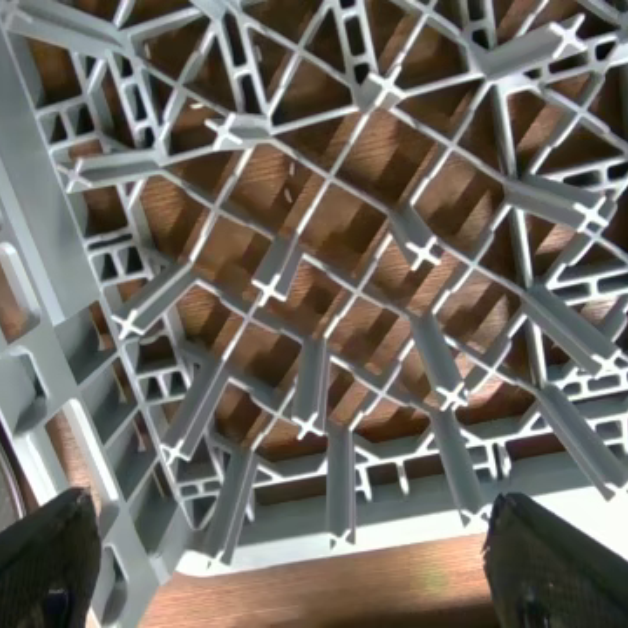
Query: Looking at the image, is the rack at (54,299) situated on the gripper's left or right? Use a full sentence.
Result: In the photo, the rack at (54,299) is found to the left of the gripper.
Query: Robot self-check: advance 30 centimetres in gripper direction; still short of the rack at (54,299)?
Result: nope
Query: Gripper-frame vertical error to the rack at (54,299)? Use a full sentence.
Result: For the arm to point straight at the rack at (54,299), its up/down shift in the gripper frame is 2.4 centimetres down.
